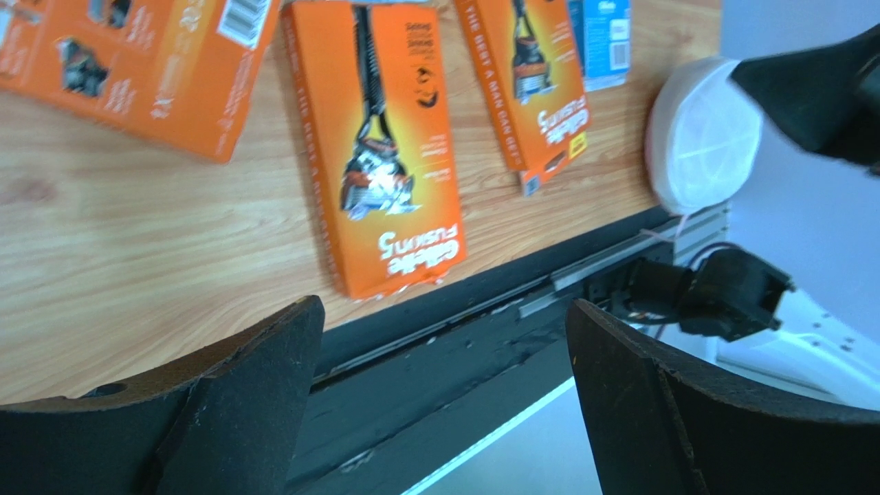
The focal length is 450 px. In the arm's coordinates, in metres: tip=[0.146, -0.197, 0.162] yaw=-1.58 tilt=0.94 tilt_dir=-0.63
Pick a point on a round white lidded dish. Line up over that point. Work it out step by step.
Round white lidded dish: pixel (703, 134)
Going straight down, the gripper lands at: (283, 249)
Gap right in the image ≈ 0.420 m
Gap up in the image ≈ 0.093 m
Image right, in the arm's axes = (cos(yaw), sin(yaw)) = (cos(-1.58), sin(-1.58)) = (-0.009, -1.000)
Image up, in the arm's axes = (-sin(yaw), cos(yaw)) = (1.000, -0.009)
Move = gap right * image right + gap up * image up = 0.420 * (-0.009, -1.000) + 0.093 * (1.000, -0.009) = (0.089, -0.421) m
Goal = tip + move = (0.146, -0.197) + (0.089, -0.421) = (0.235, -0.618) m
Distance to move = sqrt(0.089^2 + (-0.421)^2) = 0.430 m
Lined up before moving (within 0.02 m)? 0.430 >= 0.02, so no
